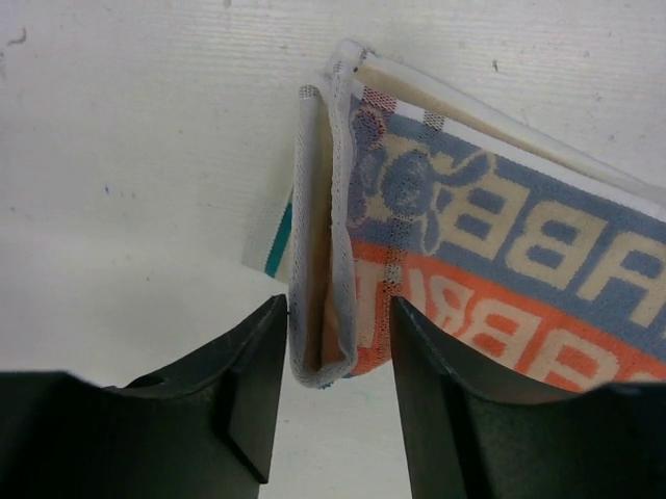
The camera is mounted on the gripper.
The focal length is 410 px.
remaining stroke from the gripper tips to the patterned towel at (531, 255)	5 cm
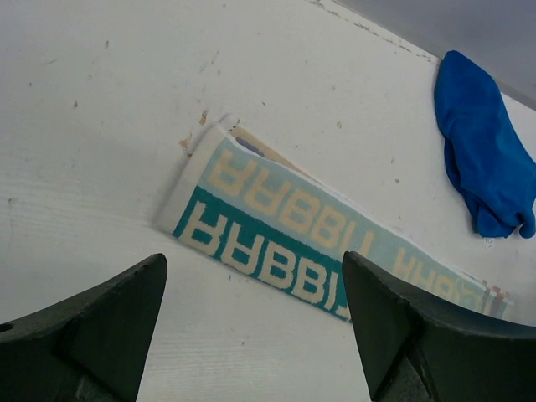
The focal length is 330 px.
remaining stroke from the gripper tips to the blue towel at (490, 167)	25 cm
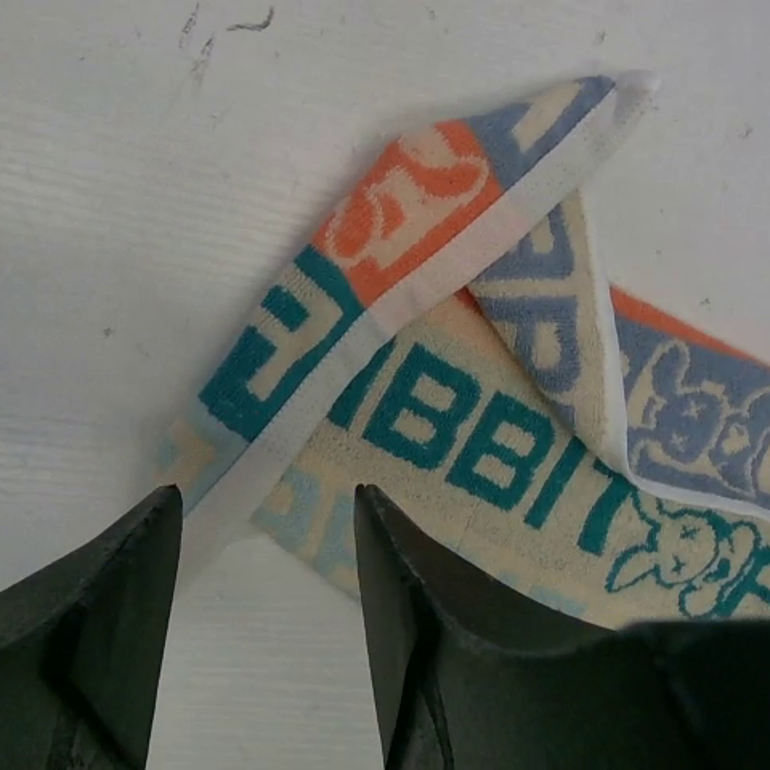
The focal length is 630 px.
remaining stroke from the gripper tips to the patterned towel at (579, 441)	7 cm
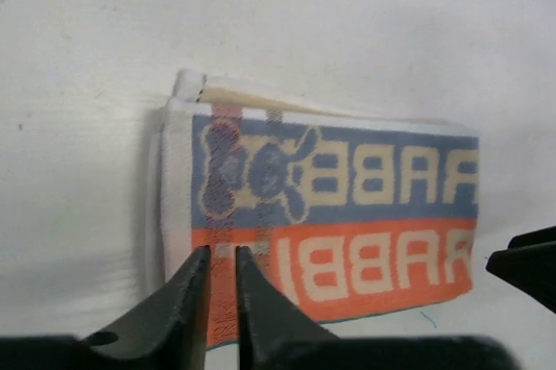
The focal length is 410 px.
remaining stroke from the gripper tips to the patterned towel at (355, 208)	8 cm
